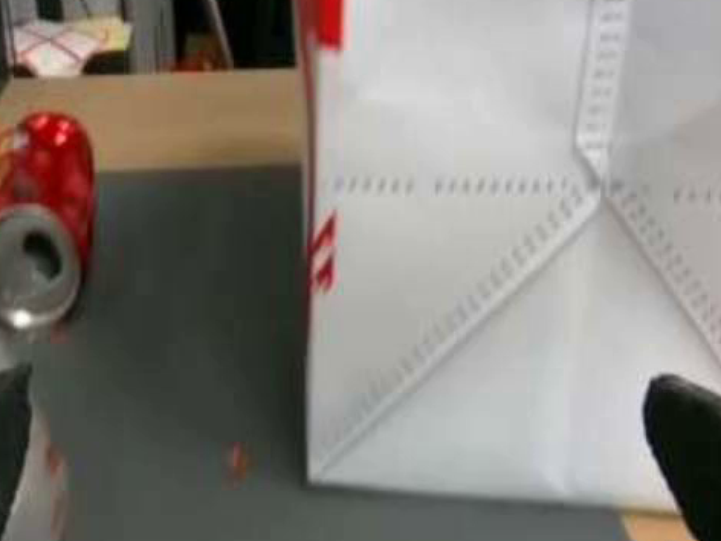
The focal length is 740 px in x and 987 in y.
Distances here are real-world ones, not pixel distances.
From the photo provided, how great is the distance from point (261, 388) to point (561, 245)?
14.9 centimetres

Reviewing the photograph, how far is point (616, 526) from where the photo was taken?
0.289 metres

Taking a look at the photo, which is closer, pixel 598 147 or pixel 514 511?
pixel 598 147

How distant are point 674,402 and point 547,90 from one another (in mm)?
145

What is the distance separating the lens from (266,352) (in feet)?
1.220

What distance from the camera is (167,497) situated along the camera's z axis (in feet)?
0.946

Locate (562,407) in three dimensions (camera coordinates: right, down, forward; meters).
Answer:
(0.074, 0.039, 0.284)

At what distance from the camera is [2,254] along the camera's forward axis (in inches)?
14.55

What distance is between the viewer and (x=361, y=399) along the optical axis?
0.925ft

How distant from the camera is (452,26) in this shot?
0.242 meters

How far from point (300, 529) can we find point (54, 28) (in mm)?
1234

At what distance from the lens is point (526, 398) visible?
28.4cm

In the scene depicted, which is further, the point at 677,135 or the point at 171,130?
the point at 171,130

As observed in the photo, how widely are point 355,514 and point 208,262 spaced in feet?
0.655

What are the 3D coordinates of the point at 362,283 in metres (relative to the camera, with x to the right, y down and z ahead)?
(0.000, 0.004, 0.267)

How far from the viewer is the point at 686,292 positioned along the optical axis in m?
0.270

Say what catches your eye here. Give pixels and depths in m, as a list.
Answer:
- white takeout bag (636, 187): 0.261 m
- shiny red can-like packet (35, 207): 0.392 m

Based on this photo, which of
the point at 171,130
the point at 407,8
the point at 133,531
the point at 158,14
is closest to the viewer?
the point at 407,8
